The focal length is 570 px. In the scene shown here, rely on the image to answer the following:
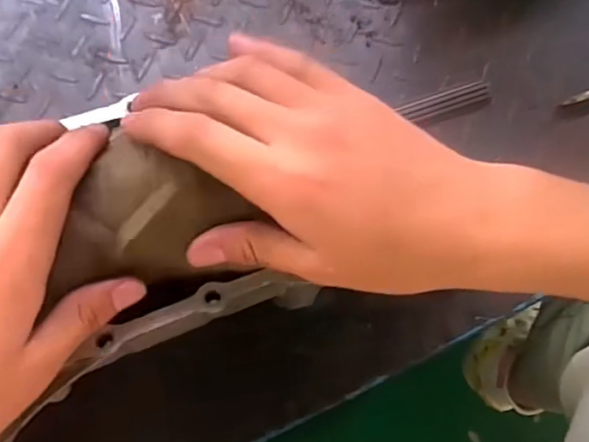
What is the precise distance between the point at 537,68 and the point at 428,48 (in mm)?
86

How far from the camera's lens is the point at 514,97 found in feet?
1.398

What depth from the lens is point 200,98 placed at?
24.8 centimetres

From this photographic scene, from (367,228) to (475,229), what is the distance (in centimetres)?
4.6

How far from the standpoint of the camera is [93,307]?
253 mm

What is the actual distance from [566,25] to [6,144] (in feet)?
1.327

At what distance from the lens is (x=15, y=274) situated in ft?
0.729

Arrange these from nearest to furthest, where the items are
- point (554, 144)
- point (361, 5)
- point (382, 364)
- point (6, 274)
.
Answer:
point (6, 274), point (382, 364), point (554, 144), point (361, 5)

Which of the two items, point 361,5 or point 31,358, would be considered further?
point 361,5

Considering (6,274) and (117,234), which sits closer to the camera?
(6,274)

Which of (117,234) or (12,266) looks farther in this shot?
(117,234)

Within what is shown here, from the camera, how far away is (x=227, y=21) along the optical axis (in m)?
0.458

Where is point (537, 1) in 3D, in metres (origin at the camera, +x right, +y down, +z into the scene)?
(0.197, -0.175, 0.452)

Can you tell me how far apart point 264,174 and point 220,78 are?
0.056m

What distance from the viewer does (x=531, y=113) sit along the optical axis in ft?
1.385

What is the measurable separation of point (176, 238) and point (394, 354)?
0.179m

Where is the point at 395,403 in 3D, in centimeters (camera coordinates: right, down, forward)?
(18.9, 33.9, 101.4)

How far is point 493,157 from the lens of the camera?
0.414 metres

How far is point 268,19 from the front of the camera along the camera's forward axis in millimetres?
457

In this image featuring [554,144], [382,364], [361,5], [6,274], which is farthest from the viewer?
[361,5]

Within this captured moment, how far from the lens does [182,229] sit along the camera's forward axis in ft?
0.857

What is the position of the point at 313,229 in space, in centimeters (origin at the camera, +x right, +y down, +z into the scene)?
(0.8, 0.4, 23.2)
